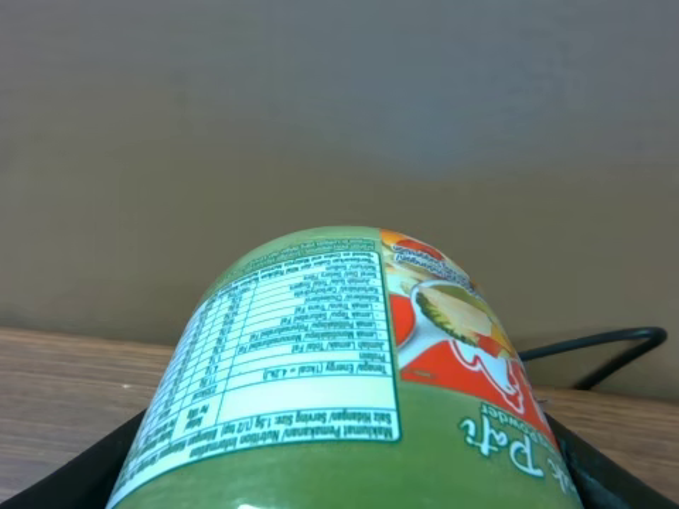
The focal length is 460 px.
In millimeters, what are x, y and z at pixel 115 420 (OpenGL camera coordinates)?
(-121, -90, -249)

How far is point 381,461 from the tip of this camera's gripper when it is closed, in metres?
0.046

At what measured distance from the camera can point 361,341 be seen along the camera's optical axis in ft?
0.207

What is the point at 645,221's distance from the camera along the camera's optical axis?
7.94 inches

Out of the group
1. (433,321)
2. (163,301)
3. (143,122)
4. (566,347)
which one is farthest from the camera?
(163,301)

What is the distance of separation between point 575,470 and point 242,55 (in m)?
0.187

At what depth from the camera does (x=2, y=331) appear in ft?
1.015

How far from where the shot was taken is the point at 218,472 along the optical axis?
5.2cm

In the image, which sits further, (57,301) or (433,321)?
(57,301)

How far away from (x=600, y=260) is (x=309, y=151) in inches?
5.82

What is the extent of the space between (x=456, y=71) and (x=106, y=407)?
24.9 centimetres

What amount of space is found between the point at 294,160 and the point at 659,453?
23.1 cm

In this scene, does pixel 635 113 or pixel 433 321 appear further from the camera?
pixel 635 113

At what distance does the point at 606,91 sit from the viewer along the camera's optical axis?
0.175m

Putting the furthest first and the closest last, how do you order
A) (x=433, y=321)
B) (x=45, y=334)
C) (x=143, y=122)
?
(x=45, y=334) > (x=143, y=122) > (x=433, y=321)

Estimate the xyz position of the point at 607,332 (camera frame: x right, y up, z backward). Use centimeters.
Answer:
(14.1, -4.1, -23.8)

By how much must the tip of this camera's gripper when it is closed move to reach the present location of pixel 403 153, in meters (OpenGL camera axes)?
(0.028, 0.080, -0.110)

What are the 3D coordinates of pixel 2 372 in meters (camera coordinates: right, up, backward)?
(-0.205, -0.072, -0.279)

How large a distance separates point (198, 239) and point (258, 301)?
0.191m

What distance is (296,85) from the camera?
19.6 centimetres

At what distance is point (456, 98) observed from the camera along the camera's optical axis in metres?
0.187

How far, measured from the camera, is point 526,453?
59 millimetres

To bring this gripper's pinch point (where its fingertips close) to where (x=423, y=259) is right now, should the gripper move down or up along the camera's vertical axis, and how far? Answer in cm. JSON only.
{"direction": "up", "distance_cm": 3.4}

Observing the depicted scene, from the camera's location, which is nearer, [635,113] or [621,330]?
[635,113]

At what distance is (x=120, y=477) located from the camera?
0.064 meters

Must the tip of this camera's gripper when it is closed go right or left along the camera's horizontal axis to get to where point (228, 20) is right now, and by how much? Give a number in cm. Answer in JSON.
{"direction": "left", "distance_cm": 4.6}

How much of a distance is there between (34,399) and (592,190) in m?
0.312
